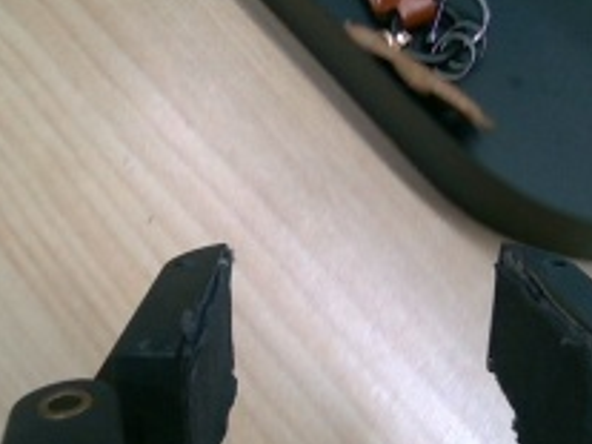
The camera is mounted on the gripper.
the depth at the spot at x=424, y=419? Roughly 18.0 cm from the viewpoint.
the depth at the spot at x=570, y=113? Roughly 21.9 cm from the viewpoint.
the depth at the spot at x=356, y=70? Roughly 21.0 cm from the viewpoint.
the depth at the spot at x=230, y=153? Roughly 21.5 cm from the viewpoint.
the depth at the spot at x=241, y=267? Roughly 19.9 cm from the viewpoint.
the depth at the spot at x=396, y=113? Roughly 20.2 cm from the viewpoint.
